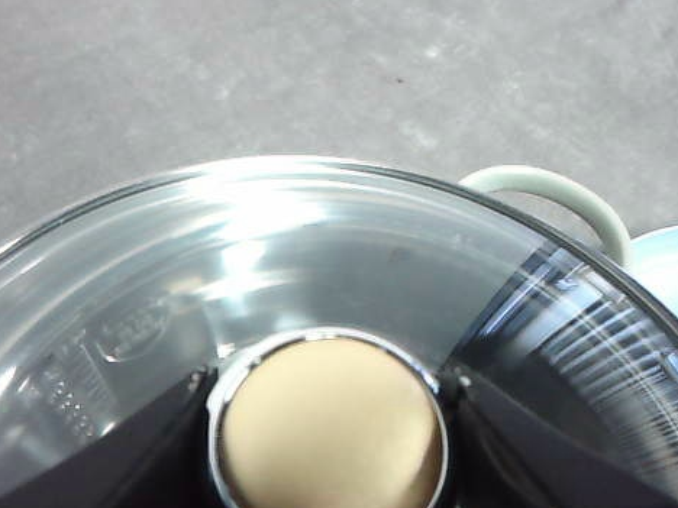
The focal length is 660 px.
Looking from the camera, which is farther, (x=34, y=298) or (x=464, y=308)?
(x=464, y=308)

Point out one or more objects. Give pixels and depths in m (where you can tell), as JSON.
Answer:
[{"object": "glass lid", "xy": [290, 267]}, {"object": "knob", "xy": [329, 442], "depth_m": 0.101}]

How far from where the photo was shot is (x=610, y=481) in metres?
0.086

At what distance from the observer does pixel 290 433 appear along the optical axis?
0.334 ft

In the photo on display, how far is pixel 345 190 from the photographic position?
0.198 meters

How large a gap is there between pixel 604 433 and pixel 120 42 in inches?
16.74

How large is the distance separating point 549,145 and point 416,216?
26.8 centimetres

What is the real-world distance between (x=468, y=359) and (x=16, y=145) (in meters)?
0.343

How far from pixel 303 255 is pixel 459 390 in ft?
0.297

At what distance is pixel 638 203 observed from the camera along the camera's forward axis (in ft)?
1.342

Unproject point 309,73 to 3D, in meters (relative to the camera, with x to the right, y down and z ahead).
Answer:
(-0.021, -0.129, 0.467)

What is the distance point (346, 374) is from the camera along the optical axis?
10.7 cm

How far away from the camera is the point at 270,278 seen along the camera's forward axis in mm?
196

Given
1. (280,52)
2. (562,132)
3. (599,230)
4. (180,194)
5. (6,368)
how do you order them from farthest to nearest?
1. (280,52)
2. (562,132)
3. (599,230)
4. (180,194)
5. (6,368)

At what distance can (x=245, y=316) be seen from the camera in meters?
0.194

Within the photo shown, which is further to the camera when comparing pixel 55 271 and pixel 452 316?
pixel 452 316

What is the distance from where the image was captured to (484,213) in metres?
0.201

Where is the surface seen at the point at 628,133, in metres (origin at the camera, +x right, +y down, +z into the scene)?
(0.192, -0.080, 0.443)
